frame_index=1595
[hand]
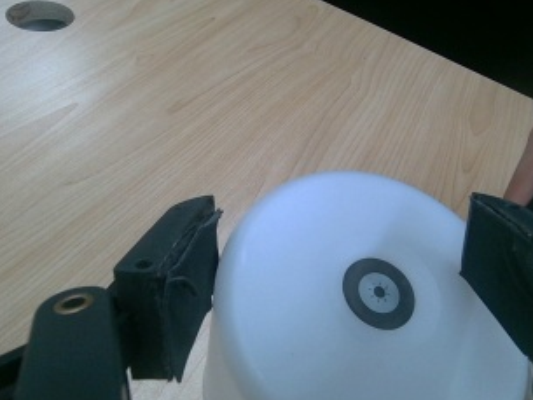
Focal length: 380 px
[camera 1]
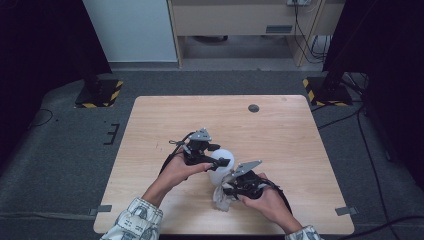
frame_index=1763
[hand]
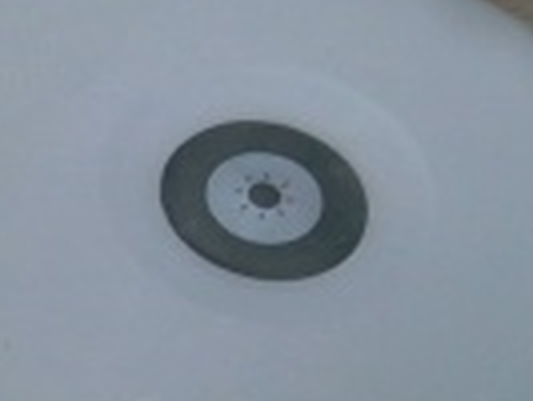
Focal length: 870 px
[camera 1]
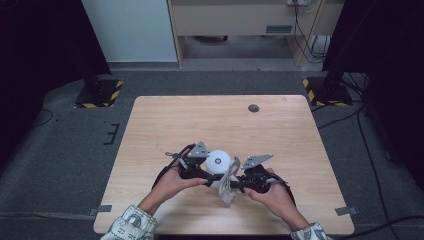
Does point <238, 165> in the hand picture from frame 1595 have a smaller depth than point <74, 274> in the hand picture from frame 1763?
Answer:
no
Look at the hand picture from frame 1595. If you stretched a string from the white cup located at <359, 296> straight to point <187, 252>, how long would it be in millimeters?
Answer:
45 millimetres
